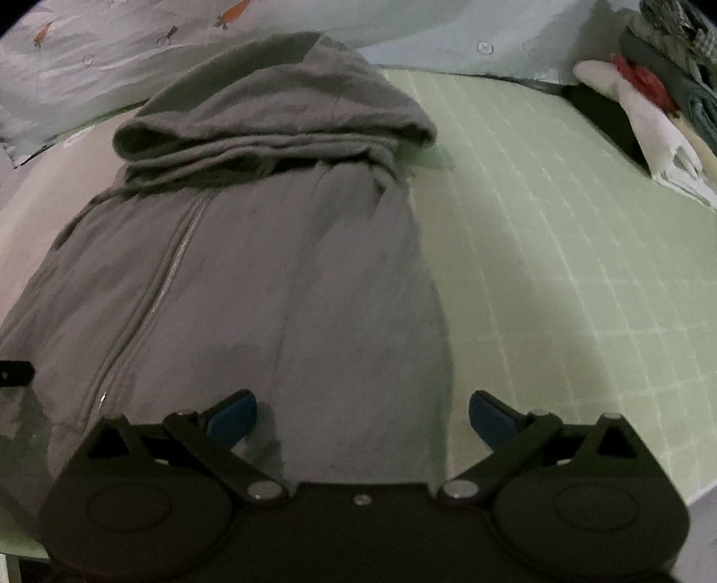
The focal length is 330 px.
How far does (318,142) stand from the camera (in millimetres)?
258

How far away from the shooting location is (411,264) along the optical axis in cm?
20.7

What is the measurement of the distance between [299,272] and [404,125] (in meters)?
0.173

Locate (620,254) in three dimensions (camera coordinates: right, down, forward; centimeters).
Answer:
(22.6, -5.2, 23.2)

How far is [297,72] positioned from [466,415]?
1.044 ft

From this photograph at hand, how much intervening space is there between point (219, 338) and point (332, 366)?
6.7 cm

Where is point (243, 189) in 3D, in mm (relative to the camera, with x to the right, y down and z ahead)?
(-103, -101, 249)

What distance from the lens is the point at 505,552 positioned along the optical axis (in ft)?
0.127

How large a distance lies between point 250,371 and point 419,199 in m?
0.184

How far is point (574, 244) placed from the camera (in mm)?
234

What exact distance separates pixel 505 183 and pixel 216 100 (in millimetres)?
291

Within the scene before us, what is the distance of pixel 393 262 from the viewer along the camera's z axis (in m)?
0.203

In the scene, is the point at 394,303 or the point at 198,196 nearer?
the point at 394,303

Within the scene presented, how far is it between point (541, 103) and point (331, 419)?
0.608 m

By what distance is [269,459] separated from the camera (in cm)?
13.0

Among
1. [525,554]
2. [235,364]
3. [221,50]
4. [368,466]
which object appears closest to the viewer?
[525,554]

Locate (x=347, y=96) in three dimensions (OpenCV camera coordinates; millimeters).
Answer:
(-19, -200, 264)

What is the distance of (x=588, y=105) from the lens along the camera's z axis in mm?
438

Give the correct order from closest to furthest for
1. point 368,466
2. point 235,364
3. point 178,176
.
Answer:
1. point 368,466
2. point 235,364
3. point 178,176

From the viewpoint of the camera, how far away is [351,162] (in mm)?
262

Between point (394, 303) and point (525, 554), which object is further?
point (394, 303)

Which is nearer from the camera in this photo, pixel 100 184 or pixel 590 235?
pixel 590 235

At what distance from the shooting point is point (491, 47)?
1.409 feet
